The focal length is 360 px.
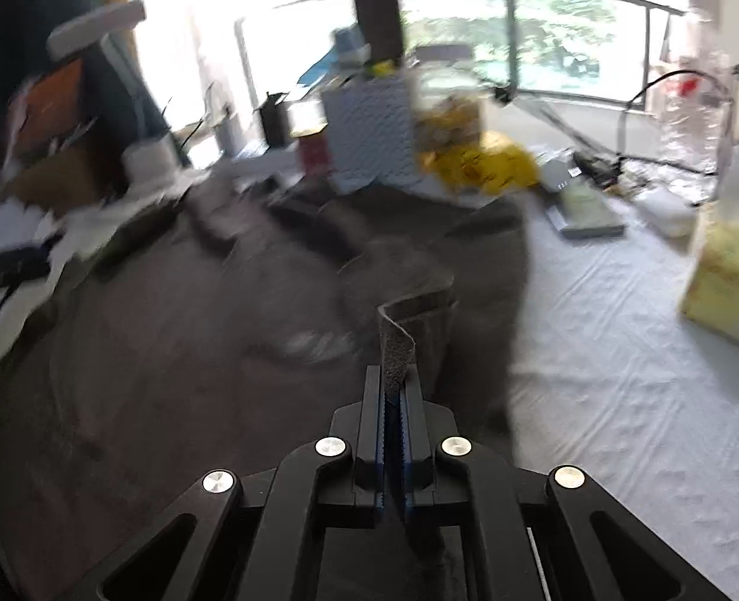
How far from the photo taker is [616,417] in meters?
0.145

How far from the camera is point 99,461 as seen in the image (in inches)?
6.50

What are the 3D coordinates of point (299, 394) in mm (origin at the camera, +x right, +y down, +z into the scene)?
(-38, 51, 191)

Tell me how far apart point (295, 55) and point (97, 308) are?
6.587 feet

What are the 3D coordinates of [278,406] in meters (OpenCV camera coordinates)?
(-0.049, 0.057, 0.187)

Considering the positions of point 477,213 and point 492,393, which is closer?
point 492,393

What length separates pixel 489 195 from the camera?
32.1 centimetres

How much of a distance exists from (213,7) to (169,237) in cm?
208.4

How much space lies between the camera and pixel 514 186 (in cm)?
30.7

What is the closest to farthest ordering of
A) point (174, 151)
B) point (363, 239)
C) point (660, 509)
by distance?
point (660, 509) < point (363, 239) < point (174, 151)

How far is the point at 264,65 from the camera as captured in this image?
1770 mm

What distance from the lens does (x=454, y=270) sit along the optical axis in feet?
0.730

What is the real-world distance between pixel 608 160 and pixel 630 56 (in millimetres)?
1833

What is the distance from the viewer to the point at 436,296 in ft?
0.475

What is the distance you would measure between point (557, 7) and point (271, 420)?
206.5cm

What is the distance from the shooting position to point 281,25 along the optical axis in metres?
1.586

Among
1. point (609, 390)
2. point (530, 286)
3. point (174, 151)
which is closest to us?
point (609, 390)

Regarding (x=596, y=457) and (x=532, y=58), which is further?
(x=532, y=58)

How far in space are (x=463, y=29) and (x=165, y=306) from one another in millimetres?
1912

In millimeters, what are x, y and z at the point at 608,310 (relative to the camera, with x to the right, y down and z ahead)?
(149, 8, 194)

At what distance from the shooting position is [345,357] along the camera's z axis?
205mm

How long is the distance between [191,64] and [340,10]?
89.6 centimetres

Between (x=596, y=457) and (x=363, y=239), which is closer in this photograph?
(x=596, y=457)
